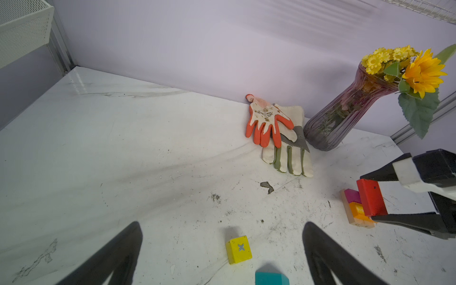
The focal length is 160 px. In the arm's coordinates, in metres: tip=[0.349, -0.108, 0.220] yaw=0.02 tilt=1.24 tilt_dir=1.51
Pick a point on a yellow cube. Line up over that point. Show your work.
Yellow cube: at (238, 248)
Where the gripper would land: (188, 276)
Offset right in the picture: about 0.068 m
Offset up in the picture: about 0.030 m
Picture right, in the arm's axes = (cos(yaw), sin(yaw)) = (cos(0.02), sin(0.02)) = (1.000, 0.020)
Picture up, in the arm's axes = (-sin(yaw), cos(yaw)) = (-0.020, 1.000)
Move = offset right * picture right + offset up * picture up = 0.068 * (1.000, 0.020) + 0.030 * (-0.020, 1.000) = (0.067, 0.031) m
Target = tip + move = (0.349, -0.108) + (0.067, 0.031) = (0.416, -0.077) m
Distance to move = sqrt(0.067^2 + 0.031^2) = 0.074 m
Lined up before moving (within 0.02 m)? 0.074 >= 0.02, so no
